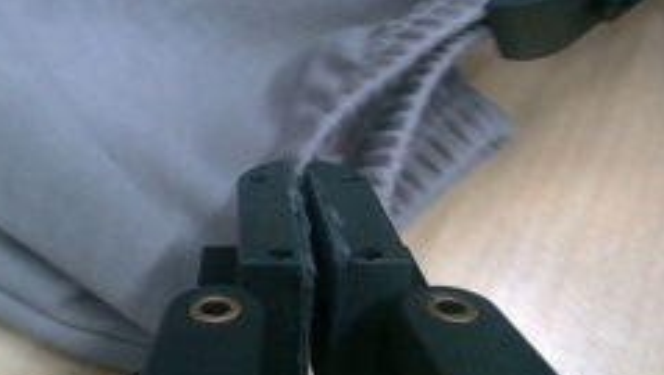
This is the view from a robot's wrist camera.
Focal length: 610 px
In this photo, does the surface at [579, 87] lie less than 16 centimeters from the point the shot was taken from?
no
From the camera's point of view, which is nearer: the ribbed waistband at [409, 104] or the surface at [204, 365]? Answer in a sentence.
The surface at [204, 365] is closest.
distance camera the surface at [607, 281]
Tell me briefly.
17.2 centimeters or so.
Roughly how far is the ribbed waistband at [409, 104] from the surface at [176, 320] in the actual scene? Tell me briefly.
Estimated: 9.0 centimeters.
